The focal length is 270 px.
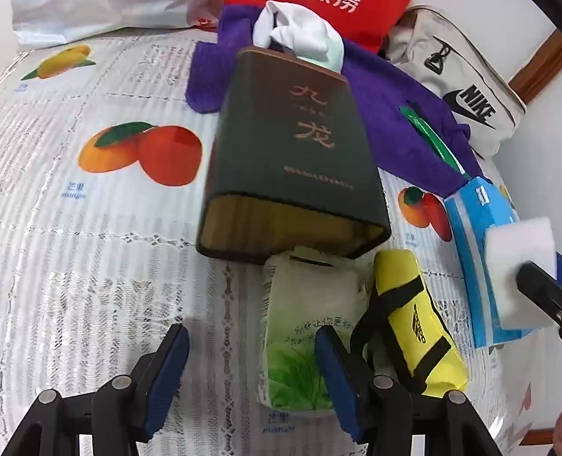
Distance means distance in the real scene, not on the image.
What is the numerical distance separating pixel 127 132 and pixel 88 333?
131mm

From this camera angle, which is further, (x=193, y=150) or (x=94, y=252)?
(x=193, y=150)

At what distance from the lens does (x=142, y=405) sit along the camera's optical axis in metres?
0.06

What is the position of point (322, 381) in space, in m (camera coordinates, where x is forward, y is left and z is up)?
(0.104, -0.020, -0.068)

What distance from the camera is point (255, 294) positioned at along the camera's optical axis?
13.6cm

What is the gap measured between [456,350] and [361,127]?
0.16 metres

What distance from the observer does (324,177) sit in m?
0.10

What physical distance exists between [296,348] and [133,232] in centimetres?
10.2

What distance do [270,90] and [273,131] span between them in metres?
0.03

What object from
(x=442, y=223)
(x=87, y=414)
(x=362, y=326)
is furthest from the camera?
(x=442, y=223)

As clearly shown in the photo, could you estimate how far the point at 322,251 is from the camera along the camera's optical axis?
0.428 ft

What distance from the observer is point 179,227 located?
0.14m

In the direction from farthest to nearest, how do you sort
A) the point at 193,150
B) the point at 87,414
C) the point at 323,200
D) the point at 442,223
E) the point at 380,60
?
1. the point at 380,60
2. the point at 442,223
3. the point at 193,150
4. the point at 323,200
5. the point at 87,414

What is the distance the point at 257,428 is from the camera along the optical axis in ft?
0.34

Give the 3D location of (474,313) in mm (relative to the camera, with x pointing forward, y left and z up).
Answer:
(198, -190, -73)

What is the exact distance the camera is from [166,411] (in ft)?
0.22

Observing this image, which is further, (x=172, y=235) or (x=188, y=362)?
(x=172, y=235)

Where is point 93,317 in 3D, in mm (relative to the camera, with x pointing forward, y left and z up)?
(99, 90, -41)

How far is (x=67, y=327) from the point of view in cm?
9.1

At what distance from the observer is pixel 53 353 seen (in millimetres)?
82

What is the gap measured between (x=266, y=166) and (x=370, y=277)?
8.6cm

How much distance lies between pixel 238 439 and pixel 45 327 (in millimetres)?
112

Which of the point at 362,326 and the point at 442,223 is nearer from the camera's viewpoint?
the point at 362,326
